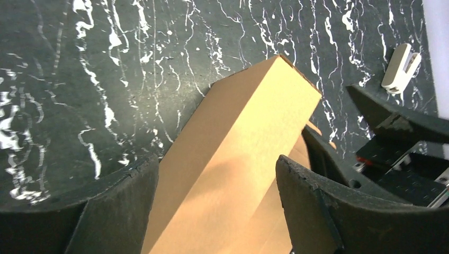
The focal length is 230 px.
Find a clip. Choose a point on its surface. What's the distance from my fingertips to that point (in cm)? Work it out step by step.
Where the fingertips would meet: at (216, 156), depth ≈ 14.9 cm
Clip: at (401, 66), depth ≈ 47.5 cm
Ahead = object depth - fingertip depth = 47.5 - 14.9 = 32.6 cm
Right of the fingertips ≈ 38.3 cm
Down from the fingertips ≈ -15.0 cm
Distance = √(ahead² + right² + down²) = √(32.6² + 38.3² + (-15.0)²) = 52.5 cm
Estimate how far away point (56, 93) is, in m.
0.305
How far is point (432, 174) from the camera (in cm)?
21.7
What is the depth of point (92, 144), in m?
0.322
